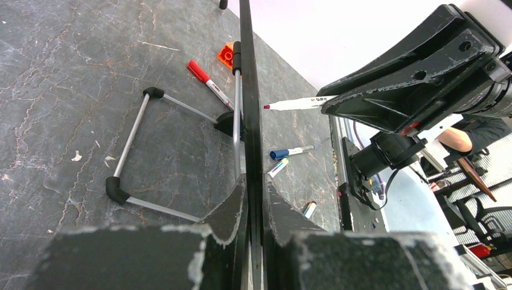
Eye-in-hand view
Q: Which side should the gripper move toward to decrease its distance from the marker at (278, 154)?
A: right
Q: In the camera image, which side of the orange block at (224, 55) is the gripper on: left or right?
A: right
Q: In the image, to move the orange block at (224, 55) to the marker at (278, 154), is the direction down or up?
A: down
